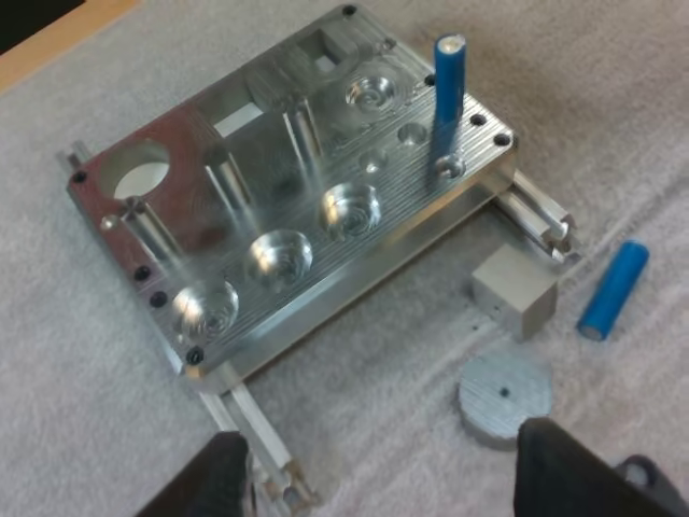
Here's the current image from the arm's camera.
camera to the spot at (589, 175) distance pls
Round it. 0.45 meters
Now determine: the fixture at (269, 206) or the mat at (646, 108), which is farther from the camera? the mat
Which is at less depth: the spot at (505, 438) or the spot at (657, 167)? the spot at (505, 438)
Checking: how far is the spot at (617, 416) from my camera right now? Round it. 0.37 meters
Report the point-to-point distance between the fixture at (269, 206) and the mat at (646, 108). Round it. 0.28 meters
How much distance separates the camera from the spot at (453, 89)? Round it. 0.40 meters
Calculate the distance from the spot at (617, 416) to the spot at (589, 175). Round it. 0.17 meters
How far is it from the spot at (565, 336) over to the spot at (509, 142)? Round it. 0.12 meters
